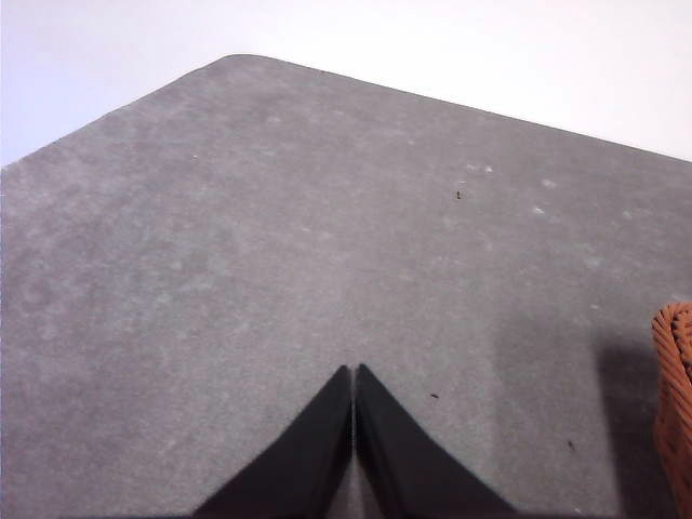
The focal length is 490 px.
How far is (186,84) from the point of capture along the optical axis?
0.591 m

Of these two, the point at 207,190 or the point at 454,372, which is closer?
the point at 454,372

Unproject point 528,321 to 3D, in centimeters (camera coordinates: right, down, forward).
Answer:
(11.7, 4.4, 34.3)

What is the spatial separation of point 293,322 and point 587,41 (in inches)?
22.37

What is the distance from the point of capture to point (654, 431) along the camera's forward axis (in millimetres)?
274

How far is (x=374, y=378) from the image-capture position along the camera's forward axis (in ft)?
0.391

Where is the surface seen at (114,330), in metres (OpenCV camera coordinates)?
(-0.135, 0.039, 0.272)

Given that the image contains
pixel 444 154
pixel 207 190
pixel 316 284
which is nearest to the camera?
pixel 316 284

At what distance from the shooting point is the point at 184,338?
276 millimetres

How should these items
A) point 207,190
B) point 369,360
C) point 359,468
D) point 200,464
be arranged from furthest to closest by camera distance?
point 207,190 → point 369,360 → point 200,464 → point 359,468

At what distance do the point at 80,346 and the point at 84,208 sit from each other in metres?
0.137

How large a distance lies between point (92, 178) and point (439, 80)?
489mm

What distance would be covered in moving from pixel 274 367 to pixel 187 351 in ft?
0.156

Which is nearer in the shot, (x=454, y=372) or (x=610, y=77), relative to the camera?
(x=454, y=372)

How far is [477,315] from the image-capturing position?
1.112ft

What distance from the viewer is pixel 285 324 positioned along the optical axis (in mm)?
299

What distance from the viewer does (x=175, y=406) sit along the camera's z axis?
0.242 m

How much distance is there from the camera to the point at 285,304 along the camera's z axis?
314 mm

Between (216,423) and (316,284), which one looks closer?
(216,423)

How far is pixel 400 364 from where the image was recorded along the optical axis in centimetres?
28.9

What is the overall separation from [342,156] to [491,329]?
0.256 meters

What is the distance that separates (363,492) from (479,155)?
1.429 feet

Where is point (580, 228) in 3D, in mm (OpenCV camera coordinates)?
(209, -29, 468)
